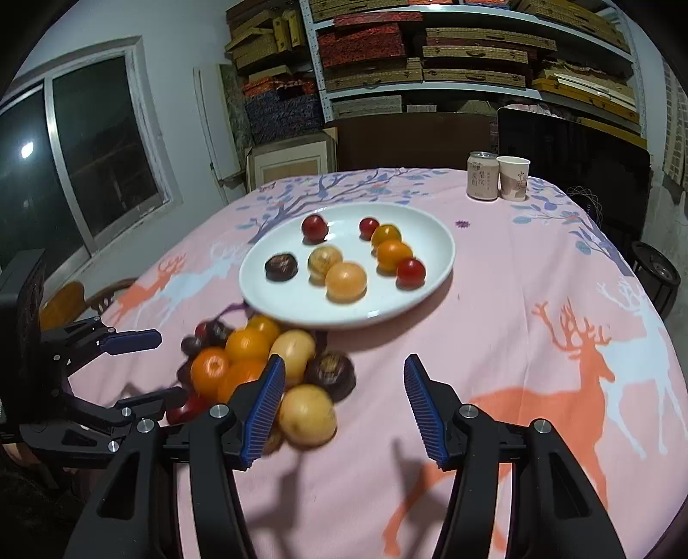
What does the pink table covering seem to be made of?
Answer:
Fabric or a similar soft sheet
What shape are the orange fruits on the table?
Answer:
They are round.
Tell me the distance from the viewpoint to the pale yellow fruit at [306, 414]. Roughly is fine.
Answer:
6 inches
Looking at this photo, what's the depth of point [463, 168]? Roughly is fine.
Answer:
45 inches
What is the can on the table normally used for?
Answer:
It is normally used to hold a drink.
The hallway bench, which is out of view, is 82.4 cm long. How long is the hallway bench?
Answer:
82.4 cm
